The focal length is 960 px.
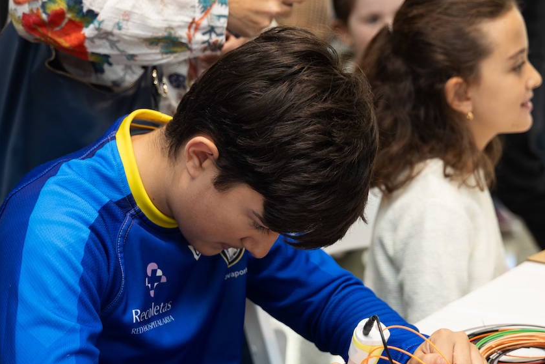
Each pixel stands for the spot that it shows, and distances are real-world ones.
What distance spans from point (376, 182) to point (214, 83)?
2.34 feet

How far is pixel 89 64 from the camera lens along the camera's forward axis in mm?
1586

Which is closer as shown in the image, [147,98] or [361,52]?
[147,98]

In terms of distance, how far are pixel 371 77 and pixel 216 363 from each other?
0.79 m

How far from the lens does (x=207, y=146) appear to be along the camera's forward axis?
113 centimetres

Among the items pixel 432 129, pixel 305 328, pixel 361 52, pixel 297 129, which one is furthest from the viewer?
pixel 361 52

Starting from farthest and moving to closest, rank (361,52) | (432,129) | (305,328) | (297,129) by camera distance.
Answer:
1. (361,52)
2. (432,129)
3. (305,328)
4. (297,129)

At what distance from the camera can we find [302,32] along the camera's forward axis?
1.20 m

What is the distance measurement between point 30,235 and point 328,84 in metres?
0.38

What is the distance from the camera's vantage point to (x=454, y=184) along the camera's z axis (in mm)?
1809

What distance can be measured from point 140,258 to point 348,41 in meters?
2.02

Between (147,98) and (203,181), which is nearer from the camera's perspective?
(203,181)

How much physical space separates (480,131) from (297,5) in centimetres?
49

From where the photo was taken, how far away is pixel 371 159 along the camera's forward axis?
115 cm

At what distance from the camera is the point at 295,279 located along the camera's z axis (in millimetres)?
1461

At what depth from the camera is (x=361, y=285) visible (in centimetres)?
147

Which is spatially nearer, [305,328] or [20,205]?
[20,205]

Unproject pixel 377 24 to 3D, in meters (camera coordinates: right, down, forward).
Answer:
(0.33, -0.50, 3.04)

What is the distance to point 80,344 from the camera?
107 cm

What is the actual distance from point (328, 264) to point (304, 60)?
445mm

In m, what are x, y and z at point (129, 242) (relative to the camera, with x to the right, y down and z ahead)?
(-0.17, 0.07, 1.20)

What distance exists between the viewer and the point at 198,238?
1.23m

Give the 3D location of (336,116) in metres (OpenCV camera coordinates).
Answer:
(0.07, -0.08, 1.11)
